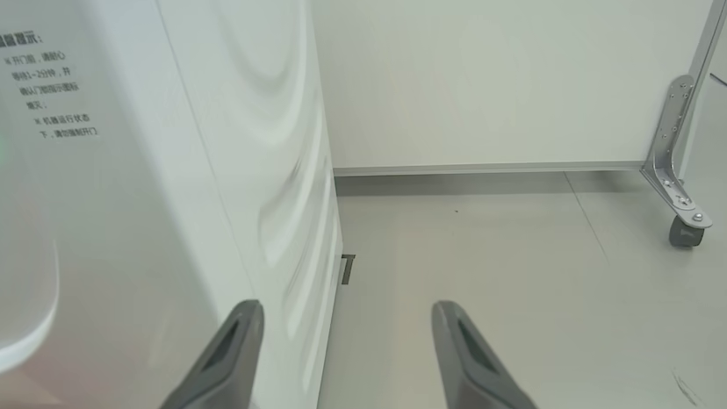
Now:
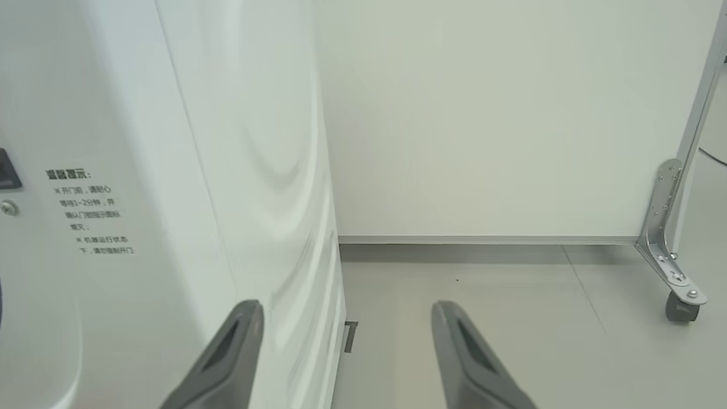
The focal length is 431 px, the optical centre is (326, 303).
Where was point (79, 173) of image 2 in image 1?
[29, 37]
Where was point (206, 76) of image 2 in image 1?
out of view
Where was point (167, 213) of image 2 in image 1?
[132, 86]
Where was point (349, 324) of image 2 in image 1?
[346, 257]
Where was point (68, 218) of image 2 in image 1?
[24, 96]
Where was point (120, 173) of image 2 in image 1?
[75, 34]
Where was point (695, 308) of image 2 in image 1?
[700, 232]
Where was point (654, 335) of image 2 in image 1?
[657, 260]
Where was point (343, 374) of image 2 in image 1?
[340, 306]
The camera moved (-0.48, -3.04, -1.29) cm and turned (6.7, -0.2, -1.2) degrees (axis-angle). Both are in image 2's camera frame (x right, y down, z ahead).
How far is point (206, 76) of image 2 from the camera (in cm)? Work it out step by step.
Match in image 1: out of view, so can't triangulate
Estimated depth ≈ 25.1 cm
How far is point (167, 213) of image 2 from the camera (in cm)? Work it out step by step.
Match in image 1: (132, 86)
Lens distortion: small
With the camera's turn undone = (132, 86) rotated by (-6.7, 0.2, 1.2) degrees = (147, 142)
Shift in y = 142 − 213 = -71 px
Pixels from centre = 142 − 303 = -161 px
Depth = (focal length × move down − pixels from centre × move ahead) / shift = (431 × (-3.04) − (-161) × (-1.29)) / (-71) = (-1310.24 − 207.69) / (-71) = -1517.93 / (-71) = 21.4 cm
